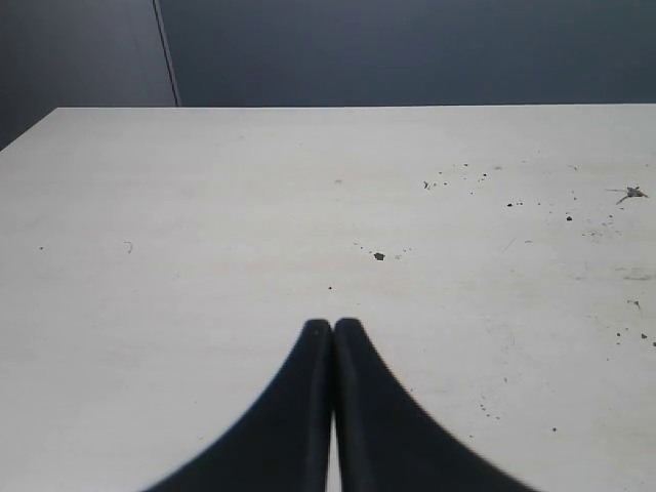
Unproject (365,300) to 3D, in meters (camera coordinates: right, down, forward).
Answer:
(0.029, 0.057, 0.369)

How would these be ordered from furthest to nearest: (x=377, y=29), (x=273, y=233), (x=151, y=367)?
(x=377, y=29) > (x=273, y=233) > (x=151, y=367)

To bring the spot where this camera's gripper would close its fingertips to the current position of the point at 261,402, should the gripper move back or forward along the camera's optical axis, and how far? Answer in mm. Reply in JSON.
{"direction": "back", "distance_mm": 39}

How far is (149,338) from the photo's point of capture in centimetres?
34.3

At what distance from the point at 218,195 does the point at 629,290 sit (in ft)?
1.176

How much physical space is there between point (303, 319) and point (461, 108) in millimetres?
429

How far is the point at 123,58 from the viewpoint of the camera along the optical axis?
3.098 ft

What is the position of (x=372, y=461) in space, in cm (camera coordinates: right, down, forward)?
(0.6, 3.0, 6.3)

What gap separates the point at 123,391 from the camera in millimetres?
309

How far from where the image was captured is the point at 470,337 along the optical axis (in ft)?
1.111

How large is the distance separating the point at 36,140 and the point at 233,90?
15.97 inches

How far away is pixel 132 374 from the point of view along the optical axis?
1.046 feet

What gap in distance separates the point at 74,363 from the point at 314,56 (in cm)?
70.3

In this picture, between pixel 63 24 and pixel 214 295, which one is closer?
pixel 214 295

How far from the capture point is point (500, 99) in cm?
91.9

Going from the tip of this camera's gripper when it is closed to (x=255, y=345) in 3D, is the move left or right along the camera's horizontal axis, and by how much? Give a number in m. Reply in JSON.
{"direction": "left", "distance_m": 0.048}

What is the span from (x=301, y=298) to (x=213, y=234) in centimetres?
11.6

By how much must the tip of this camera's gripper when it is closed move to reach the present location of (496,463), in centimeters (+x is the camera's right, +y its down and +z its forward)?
(8.8, 9.4, 14.7)

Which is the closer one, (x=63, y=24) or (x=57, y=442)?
(x=57, y=442)

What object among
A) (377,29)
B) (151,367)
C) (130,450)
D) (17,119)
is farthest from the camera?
(17,119)

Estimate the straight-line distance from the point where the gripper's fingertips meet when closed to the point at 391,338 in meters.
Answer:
0.227

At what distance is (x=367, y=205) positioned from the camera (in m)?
0.475

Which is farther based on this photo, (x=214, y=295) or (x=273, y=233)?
(x=273, y=233)

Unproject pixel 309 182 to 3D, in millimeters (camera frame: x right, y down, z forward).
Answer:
(-17, -41, 512)

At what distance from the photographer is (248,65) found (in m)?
0.912

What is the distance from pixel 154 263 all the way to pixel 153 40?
2.134ft

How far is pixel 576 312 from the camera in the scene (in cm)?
35.6
